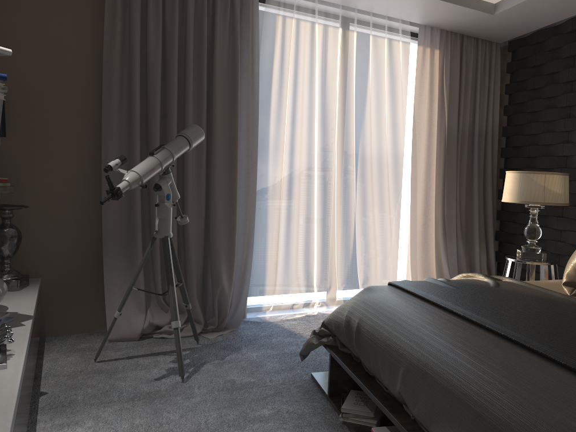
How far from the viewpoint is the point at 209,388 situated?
2694mm

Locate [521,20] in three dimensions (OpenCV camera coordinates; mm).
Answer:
(1931, -1616, 3977)

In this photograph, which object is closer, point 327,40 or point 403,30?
point 327,40

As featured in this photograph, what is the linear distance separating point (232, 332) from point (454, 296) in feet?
6.24

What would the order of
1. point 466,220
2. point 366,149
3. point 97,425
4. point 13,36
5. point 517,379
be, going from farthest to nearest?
point 466,220 → point 366,149 → point 13,36 → point 97,425 → point 517,379

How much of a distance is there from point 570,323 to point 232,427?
1.48 metres

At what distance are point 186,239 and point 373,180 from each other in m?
1.68

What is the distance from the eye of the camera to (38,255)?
11.2ft

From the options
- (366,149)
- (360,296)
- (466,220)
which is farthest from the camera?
(466,220)

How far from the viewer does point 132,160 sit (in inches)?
135

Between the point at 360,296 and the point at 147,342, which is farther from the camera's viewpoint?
the point at 147,342

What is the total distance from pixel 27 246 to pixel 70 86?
3.44 feet

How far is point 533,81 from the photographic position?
4199mm

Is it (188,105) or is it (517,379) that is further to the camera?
(188,105)

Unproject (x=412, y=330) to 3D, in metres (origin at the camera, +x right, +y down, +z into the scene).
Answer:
(0.49, 0.45, 1.95)

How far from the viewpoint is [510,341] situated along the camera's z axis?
5.44 ft

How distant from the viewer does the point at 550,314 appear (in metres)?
1.86

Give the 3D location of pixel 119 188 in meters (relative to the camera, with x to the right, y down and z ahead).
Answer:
(-0.84, -0.14, 2.64)

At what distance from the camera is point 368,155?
166 inches

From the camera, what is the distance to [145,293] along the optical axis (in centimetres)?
355

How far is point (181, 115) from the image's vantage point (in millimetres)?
3602

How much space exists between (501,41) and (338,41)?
5.71ft

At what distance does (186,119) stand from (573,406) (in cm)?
293
